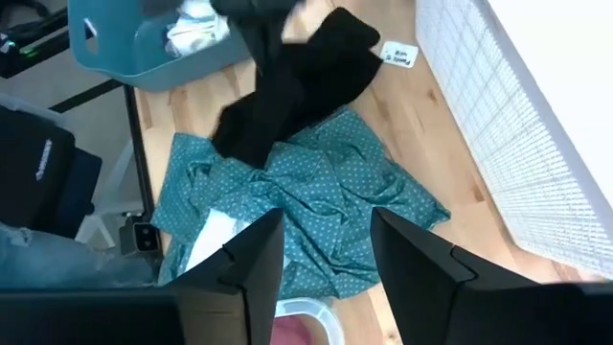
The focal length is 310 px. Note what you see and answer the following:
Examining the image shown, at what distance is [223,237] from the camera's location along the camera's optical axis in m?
0.384

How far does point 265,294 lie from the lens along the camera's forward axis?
7.5 cm

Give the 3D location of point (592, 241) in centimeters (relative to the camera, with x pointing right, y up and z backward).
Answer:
(19.4, -4.7, -20.9)

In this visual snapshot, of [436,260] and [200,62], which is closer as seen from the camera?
[436,260]

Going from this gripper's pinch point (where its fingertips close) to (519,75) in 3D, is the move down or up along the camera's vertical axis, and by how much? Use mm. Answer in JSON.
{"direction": "up", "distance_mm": 86}

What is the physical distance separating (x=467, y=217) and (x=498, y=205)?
0.037 metres

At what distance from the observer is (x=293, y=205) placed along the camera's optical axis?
37.2cm

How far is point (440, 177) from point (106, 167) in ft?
5.092

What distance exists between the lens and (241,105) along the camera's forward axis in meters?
0.488

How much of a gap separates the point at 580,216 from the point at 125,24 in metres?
0.655

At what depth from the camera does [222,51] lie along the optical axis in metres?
0.461

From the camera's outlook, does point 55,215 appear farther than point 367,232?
Yes

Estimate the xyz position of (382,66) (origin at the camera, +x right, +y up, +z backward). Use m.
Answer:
(0.113, 0.154, -0.454)

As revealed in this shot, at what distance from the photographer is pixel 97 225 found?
135.8 centimetres

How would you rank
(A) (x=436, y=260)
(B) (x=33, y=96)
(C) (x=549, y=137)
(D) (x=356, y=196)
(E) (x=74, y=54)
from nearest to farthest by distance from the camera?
(A) (x=436, y=260), (C) (x=549, y=137), (D) (x=356, y=196), (E) (x=74, y=54), (B) (x=33, y=96)

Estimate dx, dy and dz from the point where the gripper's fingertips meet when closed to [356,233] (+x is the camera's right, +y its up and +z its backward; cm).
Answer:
(5.1, -5.4, -26.1)

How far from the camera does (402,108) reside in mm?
435

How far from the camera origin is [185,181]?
0.463m

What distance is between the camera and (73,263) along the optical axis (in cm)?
83.9

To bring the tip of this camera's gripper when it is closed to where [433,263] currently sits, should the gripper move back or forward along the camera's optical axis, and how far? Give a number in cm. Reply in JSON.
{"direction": "back", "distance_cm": 4.2}

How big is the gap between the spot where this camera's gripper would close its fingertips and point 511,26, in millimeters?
203

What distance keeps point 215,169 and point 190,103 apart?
0.156m

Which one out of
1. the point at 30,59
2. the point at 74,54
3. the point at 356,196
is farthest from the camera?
the point at 30,59

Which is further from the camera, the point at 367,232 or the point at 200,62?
the point at 200,62

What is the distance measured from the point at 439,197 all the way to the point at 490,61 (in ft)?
0.637

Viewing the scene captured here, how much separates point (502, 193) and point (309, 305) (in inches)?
9.63

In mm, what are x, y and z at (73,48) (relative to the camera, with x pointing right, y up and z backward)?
(-330, 176, -438)
